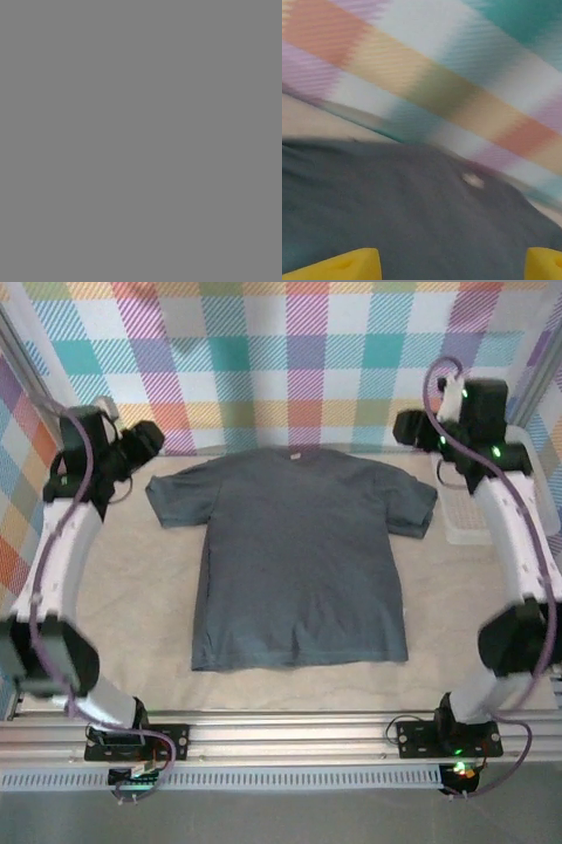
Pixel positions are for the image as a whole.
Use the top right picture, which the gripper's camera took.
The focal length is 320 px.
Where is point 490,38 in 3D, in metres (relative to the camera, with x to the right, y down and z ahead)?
(0.083, -0.123, 0.385)

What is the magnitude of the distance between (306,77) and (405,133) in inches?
6.89

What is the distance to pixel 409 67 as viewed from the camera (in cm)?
43.4

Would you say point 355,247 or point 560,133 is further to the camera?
point 560,133

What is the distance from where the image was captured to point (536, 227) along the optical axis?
0.626 metres

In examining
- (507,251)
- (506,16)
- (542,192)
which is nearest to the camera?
(506,16)

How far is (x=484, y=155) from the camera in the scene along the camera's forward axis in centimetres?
58.0

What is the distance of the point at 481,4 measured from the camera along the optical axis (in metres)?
0.351

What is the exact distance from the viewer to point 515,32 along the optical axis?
374 millimetres

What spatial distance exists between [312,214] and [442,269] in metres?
0.202

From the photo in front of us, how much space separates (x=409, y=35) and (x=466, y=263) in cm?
34.7

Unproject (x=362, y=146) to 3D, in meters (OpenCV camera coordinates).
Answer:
(-0.089, 0.009, 0.498)

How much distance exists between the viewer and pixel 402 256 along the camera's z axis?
0.447 m

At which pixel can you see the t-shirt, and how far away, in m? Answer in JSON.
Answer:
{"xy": [398, 217], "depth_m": 0.474}

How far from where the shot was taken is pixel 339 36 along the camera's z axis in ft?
1.328

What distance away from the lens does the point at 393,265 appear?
0.434 m

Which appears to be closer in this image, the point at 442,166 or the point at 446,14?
the point at 446,14

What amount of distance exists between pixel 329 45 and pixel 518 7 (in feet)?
0.770
